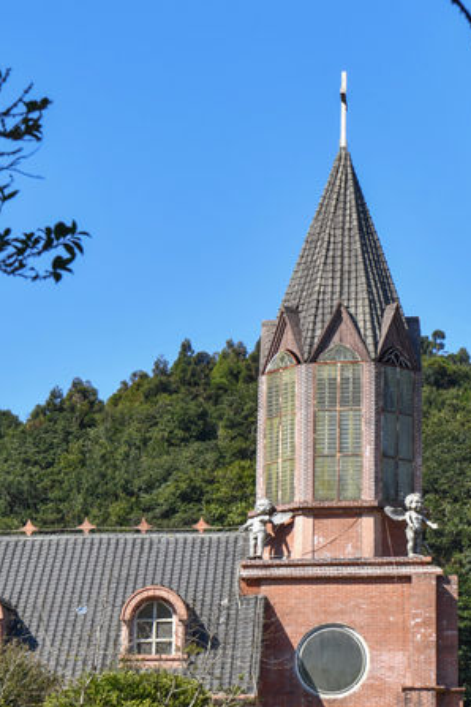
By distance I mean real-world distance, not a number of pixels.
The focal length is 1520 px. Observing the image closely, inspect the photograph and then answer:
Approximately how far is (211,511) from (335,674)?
2921cm

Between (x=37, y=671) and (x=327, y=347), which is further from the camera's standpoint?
(x=327, y=347)

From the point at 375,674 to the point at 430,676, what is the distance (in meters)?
1.20

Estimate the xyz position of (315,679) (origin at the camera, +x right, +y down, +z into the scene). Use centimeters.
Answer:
(170, 692, 3241)

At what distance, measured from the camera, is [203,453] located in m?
71.3

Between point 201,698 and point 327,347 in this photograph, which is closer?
point 201,698

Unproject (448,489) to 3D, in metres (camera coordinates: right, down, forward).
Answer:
(10.08, 6.44, 72.12)

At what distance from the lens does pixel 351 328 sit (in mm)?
35106

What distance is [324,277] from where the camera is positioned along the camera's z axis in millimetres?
36114

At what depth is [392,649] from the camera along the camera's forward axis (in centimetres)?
3238

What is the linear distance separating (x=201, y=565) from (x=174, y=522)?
2772 centimetres

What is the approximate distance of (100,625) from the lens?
3327 cm

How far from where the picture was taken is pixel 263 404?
117 ft

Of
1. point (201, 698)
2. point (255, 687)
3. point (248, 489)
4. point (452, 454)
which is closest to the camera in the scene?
point (201, 698)

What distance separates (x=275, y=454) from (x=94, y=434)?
4396cm

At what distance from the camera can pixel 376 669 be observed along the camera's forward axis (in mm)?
32260

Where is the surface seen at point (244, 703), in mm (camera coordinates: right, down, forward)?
(171, 6911, 30152)

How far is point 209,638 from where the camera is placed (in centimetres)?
3270

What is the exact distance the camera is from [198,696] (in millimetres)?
26318

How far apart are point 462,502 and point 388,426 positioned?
3666 centimetres

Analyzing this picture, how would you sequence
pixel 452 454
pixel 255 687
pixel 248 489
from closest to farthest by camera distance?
pixel 255 687, pixel 248 489, pixel 452 454

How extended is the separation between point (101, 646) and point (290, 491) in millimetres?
5544

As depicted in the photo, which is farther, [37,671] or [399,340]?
[399,340]
